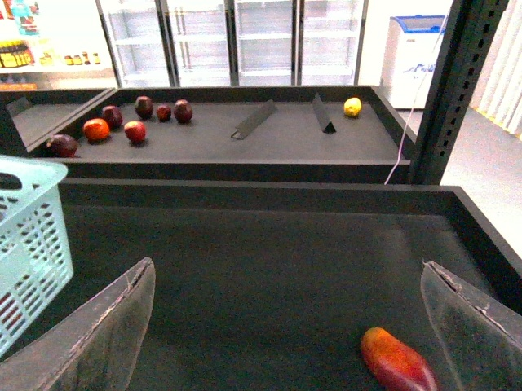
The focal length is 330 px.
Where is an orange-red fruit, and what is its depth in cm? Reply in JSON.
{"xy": [399, 363], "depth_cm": 42.9}
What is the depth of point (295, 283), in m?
0.61
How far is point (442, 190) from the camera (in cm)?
75.2
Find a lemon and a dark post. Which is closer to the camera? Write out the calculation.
Lemon: at (351, 106), depth ≈ 130.2 cm
Dark post: at (457, 89), depth ≈ 64.9 cm
Depths: 64.9 < 130.2
Closer to the camera: dark post
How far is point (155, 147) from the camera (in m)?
1.12
